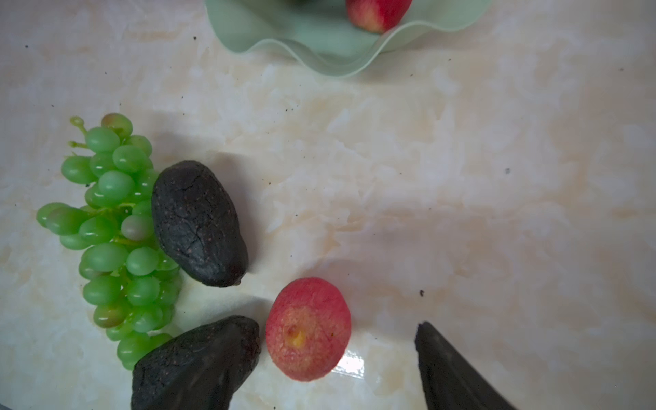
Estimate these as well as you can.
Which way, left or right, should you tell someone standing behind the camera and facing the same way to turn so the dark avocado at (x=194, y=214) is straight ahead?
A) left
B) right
A
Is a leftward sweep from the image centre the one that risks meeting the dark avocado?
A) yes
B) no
A
